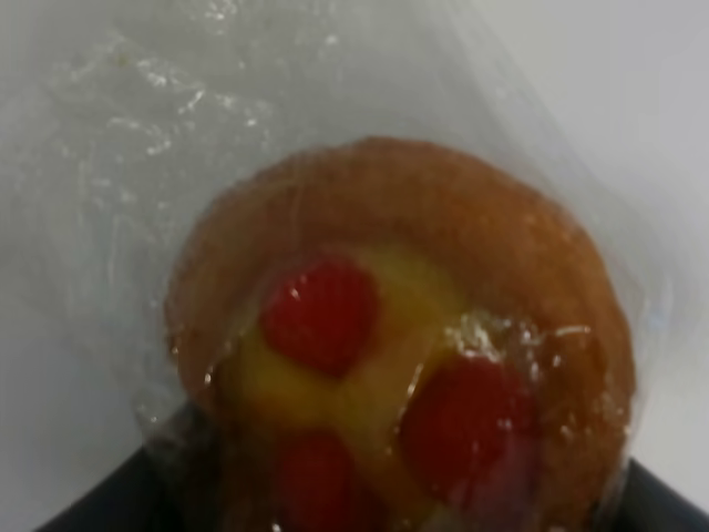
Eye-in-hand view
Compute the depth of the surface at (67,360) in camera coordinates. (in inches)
About 4.9 inches from the camera.
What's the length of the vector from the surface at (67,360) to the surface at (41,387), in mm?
Close to 6 millimetres.
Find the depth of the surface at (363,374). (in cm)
It's 9.3 centimetres away.
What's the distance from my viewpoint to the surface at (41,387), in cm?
Somewhere near 12.2 centimetres.
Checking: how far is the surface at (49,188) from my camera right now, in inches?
5.0 inches, roughly.
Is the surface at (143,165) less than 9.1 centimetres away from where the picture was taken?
Nope.
